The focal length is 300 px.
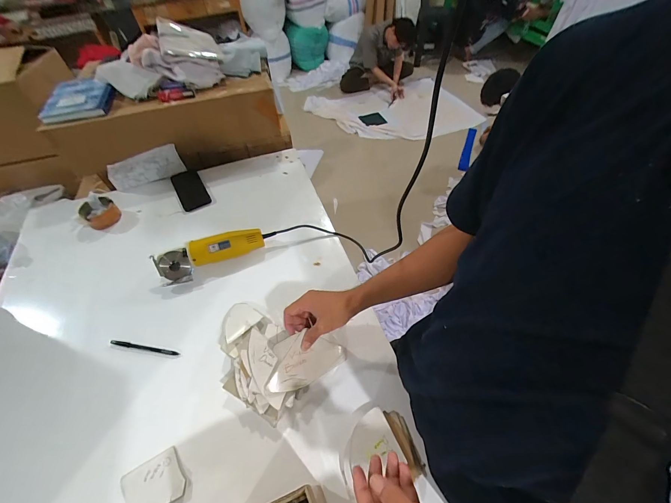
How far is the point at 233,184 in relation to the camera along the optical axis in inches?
35.53

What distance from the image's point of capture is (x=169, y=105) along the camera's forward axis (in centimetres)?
85.2

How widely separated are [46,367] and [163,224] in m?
0.39

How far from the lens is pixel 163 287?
0.67m

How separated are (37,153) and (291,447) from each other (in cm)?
140.9

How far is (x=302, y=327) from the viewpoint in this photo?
557mm

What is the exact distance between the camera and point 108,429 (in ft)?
1.75

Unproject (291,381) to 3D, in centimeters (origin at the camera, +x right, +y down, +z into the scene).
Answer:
(-7.5, 22.4, 51.6)

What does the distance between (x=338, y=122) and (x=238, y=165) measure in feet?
6.65

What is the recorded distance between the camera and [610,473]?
0.638 ft

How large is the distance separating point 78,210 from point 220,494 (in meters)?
0.78

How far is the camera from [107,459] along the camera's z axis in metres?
0.51

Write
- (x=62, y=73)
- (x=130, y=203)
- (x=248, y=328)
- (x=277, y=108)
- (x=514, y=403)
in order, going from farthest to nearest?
(x=62, y=73), (x=277, y=108), (x=130, y=203), (x=248, y=328), (x=514, y=403)

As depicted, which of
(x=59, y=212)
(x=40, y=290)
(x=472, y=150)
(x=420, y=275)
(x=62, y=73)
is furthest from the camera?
(x=472, y=150)

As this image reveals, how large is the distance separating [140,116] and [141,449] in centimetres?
82.6

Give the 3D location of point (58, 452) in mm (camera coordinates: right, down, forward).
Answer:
(-467, 340, 506)

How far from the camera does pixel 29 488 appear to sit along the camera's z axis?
18.64 inches

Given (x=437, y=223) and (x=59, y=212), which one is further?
(x=437, y=223)

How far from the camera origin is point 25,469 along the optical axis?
0.49m

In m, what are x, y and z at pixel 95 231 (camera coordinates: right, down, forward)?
(-0.639, -0.054, 0.798)

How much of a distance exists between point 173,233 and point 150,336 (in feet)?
0.97

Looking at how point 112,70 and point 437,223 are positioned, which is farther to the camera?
point 437,223

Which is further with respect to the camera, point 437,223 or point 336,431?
point 437,223
